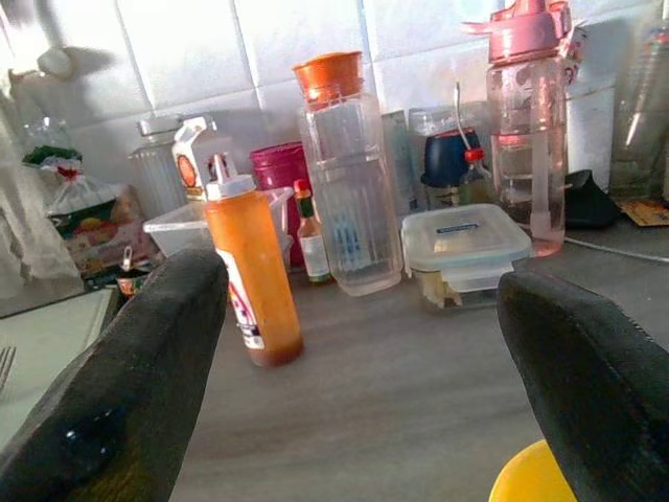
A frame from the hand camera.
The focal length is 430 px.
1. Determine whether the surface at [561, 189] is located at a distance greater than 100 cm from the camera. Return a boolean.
false
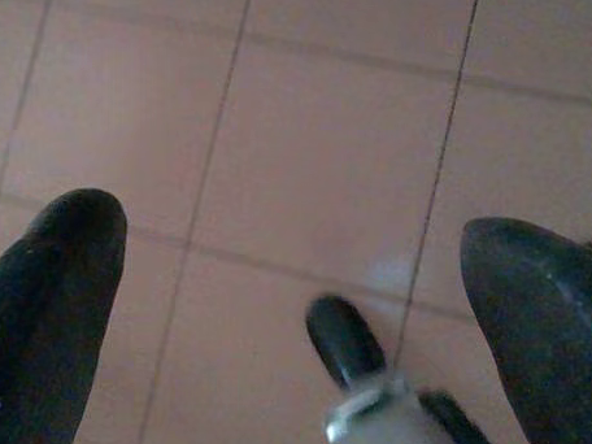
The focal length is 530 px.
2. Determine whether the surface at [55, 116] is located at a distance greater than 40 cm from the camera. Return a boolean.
true
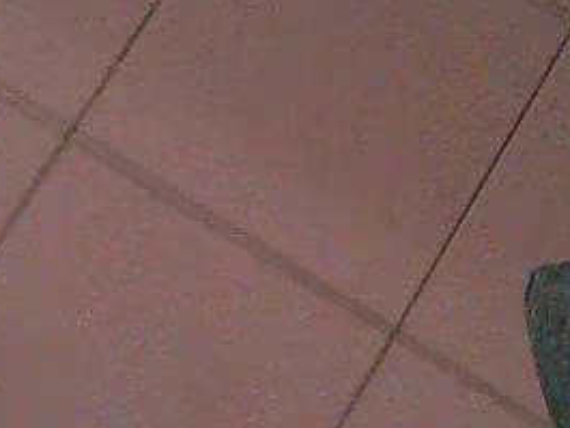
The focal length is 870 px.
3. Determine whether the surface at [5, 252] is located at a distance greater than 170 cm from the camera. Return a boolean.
false
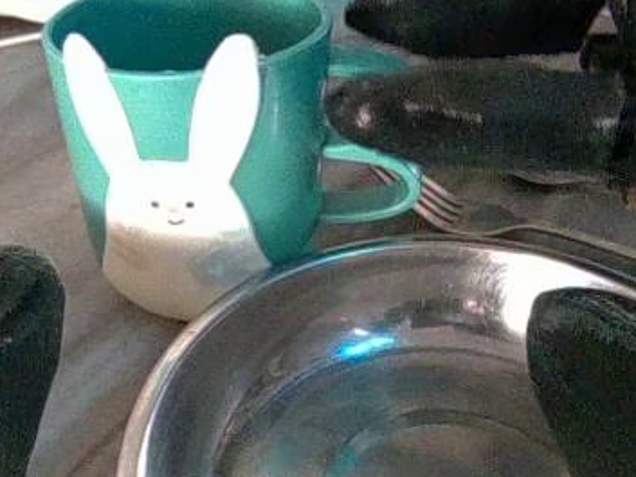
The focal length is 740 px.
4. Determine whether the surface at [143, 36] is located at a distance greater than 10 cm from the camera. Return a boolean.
true
